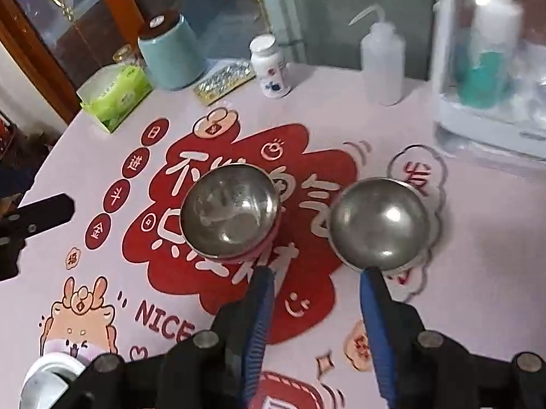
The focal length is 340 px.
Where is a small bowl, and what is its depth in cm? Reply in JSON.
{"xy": [230, 212], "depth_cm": 39.6}
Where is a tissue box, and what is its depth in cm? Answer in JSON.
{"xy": [114, 90], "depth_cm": 55.2}
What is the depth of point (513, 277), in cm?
33.6
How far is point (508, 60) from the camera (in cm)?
29.7
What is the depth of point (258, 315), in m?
0.094
